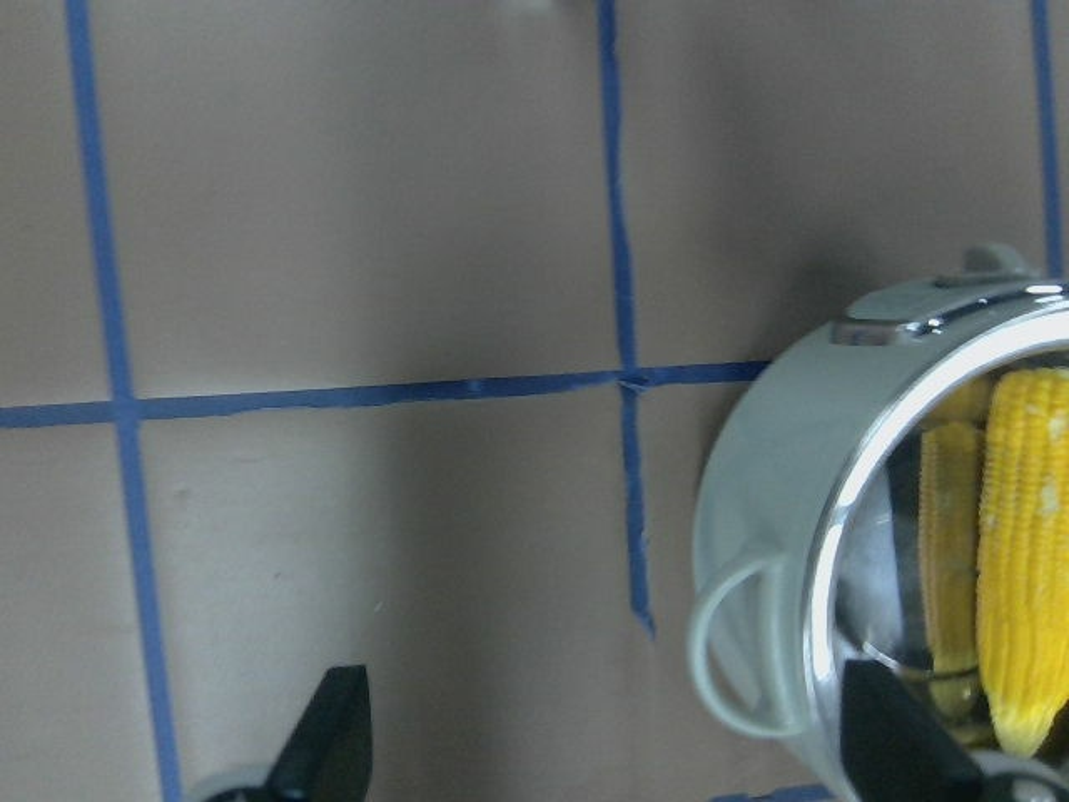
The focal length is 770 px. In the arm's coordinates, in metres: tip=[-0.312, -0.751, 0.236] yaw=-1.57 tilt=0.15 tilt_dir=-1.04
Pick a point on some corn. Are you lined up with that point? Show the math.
Corn: pixel (1023, 588)
Spot straight below the gripper: (506, 501)
Offset right in the picture ~ 0.222 m
Offset up in the picture ~ -0.036 m
Picture right, in the arm's axes = (cos(yaw), sin(yaw)) = (cos(-1.57), sin(-1.57)) = (0.001, -1.000)
Picture up, in the arm's axes = (-sin(yaw), cos(yaw)) = (1.000, 0.001)
Move = offset right * picture right + offset up * picture up = 0.222 * (0.001, -1.000) + (-0.036) * (1.000, 0.001) = (-0.036, -0.222) m
New position = tip + move = (-0.312, -0.751) + (-0.036, -0.222) = (-0.348, -0.973) m
Length of the move = sqrt((-0.036)**2 + (-0.222)**2) = 0.225 m
Lined up (within 0.02 m)? 0.225 >= 0.02, so no
